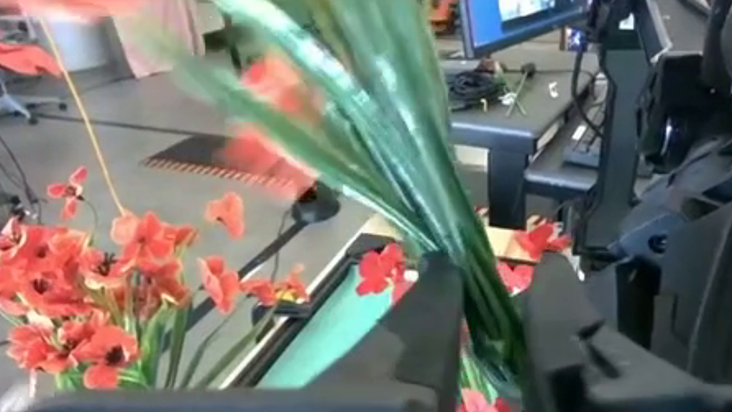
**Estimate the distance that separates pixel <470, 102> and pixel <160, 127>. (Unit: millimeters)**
3475 millimetres

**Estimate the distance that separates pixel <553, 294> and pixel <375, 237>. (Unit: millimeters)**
795 millimetres

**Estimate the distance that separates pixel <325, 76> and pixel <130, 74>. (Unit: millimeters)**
5847 millimetres

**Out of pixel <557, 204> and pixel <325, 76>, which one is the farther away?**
pixel <557, 204>

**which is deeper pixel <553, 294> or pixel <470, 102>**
pixel <470, 102>

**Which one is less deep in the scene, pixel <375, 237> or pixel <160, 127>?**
pixel <375, 237>

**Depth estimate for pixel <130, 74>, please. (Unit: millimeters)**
5356 millimetres

